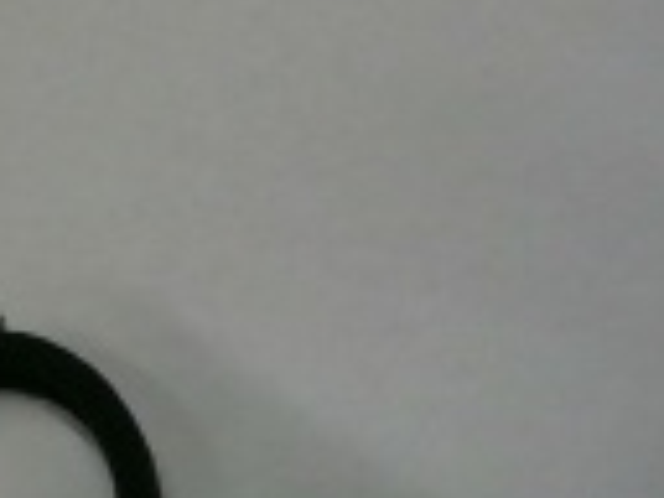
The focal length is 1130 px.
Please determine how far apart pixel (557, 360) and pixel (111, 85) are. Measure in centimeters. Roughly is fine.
7 cm
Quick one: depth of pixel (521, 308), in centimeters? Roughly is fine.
13 cm
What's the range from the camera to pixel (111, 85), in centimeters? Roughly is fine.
16 cm
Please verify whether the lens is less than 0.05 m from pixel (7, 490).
No
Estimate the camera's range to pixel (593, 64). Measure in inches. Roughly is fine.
6 in
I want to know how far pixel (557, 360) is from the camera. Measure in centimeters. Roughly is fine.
13 cm
